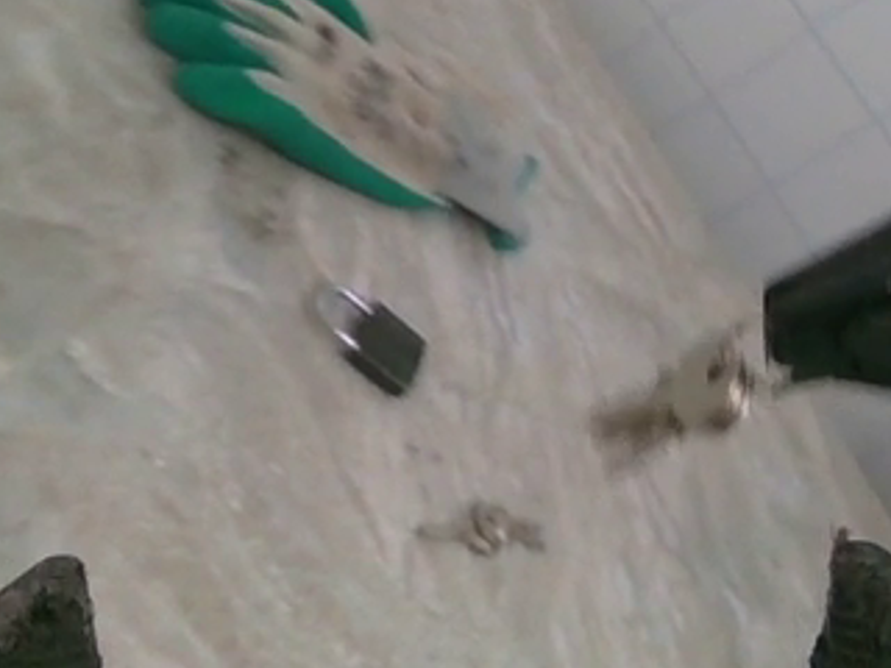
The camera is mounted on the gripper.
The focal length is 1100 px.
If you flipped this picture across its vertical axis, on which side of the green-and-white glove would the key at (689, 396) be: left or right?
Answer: Left.
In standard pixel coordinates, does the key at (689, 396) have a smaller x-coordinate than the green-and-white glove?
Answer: No.
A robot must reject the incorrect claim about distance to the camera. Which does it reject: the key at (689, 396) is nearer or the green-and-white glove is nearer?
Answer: The green-and-white glove is nearer.
